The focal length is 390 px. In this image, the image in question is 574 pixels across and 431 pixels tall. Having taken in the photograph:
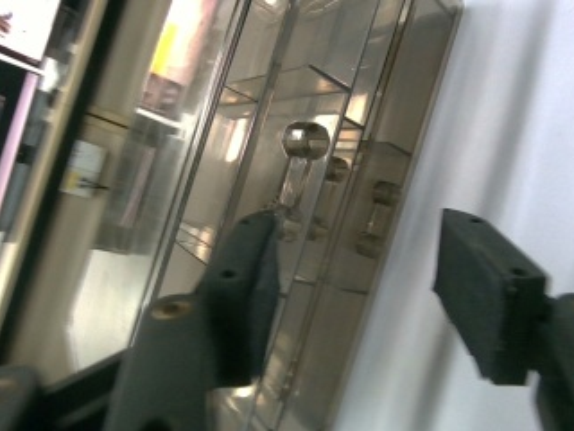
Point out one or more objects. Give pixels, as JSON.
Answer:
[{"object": "round clear knob", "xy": [304, 139]}]

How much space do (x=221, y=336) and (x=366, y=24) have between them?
0.456 feet

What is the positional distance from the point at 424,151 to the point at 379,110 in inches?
1.34

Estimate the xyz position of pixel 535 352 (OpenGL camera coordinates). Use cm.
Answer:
(4.5, -2.5, -6.6)

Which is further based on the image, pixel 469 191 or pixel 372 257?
pixel 372 257

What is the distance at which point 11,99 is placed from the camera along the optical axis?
1.516 meters

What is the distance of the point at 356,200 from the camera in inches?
6.71

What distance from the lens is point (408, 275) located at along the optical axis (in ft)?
0.576

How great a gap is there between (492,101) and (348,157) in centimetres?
6.8

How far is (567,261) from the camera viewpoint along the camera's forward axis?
0.126 meters

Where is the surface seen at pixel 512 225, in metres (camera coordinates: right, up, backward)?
(0.087, -0.004, -0.143)

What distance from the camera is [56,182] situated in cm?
124.3

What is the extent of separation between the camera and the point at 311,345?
176 mm

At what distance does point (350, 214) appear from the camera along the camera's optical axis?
170mm

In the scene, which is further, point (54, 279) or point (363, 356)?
point (54, 279)

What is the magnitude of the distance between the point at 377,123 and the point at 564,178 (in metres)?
0.076

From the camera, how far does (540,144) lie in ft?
0.464

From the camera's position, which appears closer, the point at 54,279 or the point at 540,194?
the point at 540,194
